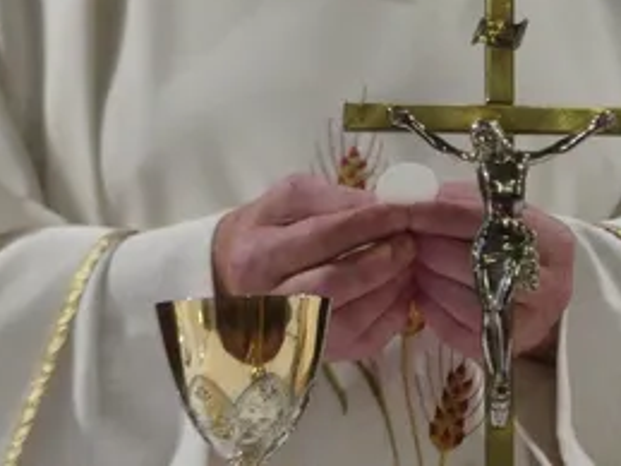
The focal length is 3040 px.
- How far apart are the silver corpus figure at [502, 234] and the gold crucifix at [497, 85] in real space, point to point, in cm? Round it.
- Around 15 cm, point to point.
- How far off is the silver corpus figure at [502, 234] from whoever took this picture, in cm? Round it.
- Depth: 154 cm.
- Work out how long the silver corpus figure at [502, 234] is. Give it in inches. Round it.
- It's about 6 in long.
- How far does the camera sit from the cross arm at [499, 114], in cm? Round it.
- Close to 165 cm.
